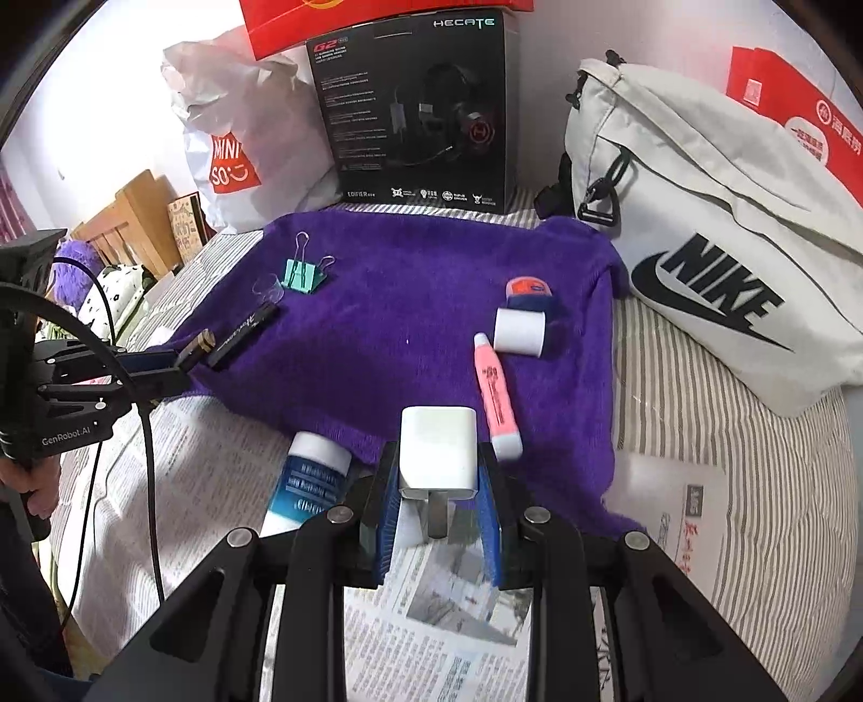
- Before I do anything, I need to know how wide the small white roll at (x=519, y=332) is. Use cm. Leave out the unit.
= 3.1
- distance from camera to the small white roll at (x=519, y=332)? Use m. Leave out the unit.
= 0.200
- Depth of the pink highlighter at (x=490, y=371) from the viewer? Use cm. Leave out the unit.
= 19.8
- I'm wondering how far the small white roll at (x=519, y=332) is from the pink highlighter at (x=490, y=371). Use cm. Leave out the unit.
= 3.1
